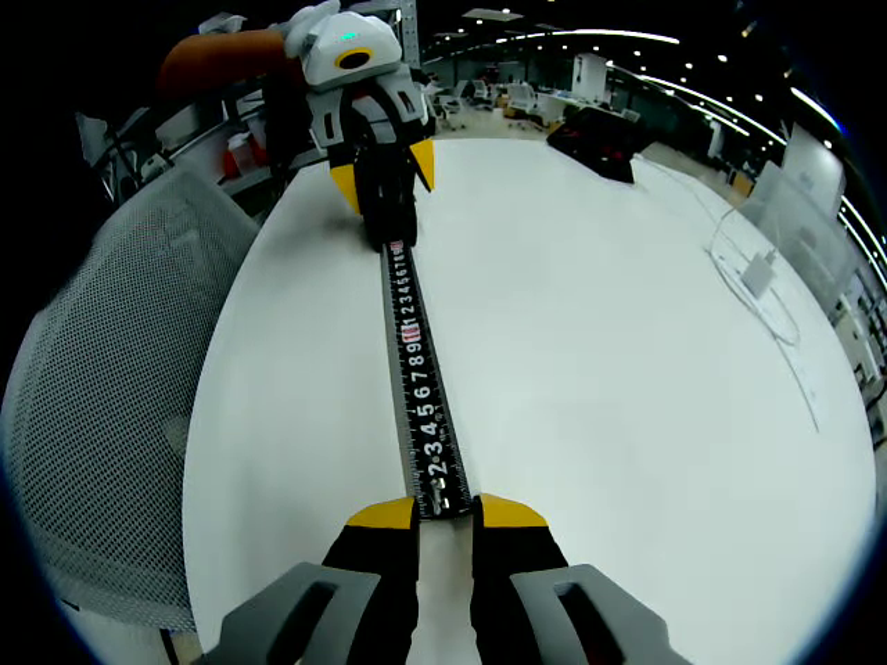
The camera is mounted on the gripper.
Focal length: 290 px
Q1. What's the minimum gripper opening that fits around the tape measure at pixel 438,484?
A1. 2.7 cm.

